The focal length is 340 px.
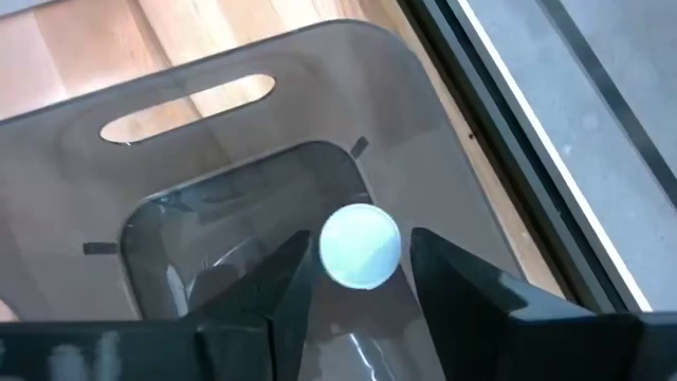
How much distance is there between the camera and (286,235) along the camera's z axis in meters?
0.169

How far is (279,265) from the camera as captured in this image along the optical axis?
3.14 inches

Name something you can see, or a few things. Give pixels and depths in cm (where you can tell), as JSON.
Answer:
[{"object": "white-capped medicine bottle", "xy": [360, 246], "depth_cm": 10.5}, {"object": "dark translucent grey bin", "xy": [423, 138]}]

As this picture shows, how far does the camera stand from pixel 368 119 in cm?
14.6

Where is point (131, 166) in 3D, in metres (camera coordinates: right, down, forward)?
(-0.071, -0.008, 0.119)

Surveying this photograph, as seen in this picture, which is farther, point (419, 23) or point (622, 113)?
point (622, 113)

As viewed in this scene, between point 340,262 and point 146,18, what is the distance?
16.8cm

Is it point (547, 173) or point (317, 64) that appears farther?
point (547, 173)

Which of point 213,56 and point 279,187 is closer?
point 213,56

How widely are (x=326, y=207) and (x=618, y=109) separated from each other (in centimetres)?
147.4

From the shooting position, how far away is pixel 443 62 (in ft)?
0.636

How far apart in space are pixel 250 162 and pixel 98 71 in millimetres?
89

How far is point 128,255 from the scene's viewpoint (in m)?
0.158

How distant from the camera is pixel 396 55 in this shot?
113 millimetres

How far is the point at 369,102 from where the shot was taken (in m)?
0.134

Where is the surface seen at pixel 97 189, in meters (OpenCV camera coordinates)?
(-0.082, 0.001, 0.117)

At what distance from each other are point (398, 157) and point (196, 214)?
0.344 ft

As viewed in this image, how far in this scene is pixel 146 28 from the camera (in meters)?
0.178
